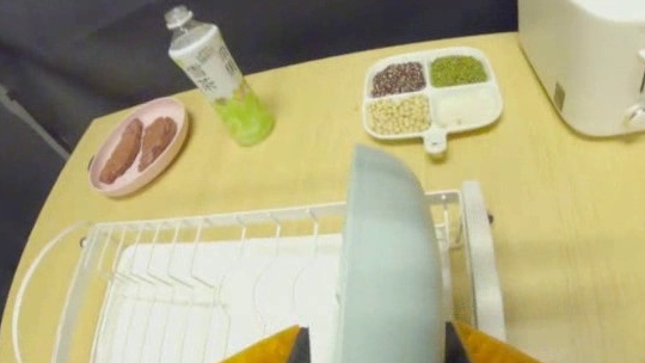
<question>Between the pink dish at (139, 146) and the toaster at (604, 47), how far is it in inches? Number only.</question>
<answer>24.1</answer>
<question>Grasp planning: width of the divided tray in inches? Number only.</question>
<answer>6.5</answer>
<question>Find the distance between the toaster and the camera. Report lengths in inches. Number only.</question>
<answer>10.3</answer>
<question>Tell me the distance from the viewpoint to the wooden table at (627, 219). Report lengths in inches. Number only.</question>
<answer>11.6</answer>
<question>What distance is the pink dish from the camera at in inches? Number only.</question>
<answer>20.0</answer>
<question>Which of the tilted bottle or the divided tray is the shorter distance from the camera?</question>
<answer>tilted bottle</answer>
